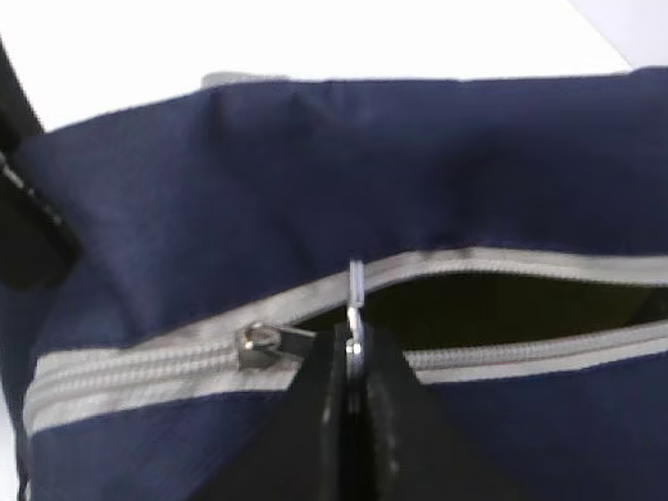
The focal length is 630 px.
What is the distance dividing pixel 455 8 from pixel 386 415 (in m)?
0.457

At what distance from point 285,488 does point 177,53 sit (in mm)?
428

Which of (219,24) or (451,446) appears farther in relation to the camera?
(219,24)

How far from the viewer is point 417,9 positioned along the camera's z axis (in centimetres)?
48.1

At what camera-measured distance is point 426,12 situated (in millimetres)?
480

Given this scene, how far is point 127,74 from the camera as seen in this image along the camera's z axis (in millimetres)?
439

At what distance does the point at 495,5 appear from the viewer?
0.485 m

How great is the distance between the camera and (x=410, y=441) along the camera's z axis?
8.0cm

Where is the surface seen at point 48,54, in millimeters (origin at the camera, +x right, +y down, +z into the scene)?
(-198, -136, 444)

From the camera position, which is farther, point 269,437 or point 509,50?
point 509,50

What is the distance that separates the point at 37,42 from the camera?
44.9cm

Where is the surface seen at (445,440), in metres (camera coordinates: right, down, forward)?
(0.014, 0.024, 0.080)

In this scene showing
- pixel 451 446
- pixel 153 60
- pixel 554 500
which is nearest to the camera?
pixel 451 446

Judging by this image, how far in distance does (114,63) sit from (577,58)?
33.4 centimetres

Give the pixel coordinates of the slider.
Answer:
[257, 342]

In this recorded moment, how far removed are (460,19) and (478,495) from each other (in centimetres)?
46.4

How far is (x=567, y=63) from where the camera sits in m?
0.460

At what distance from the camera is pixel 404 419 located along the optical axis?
0.277ft
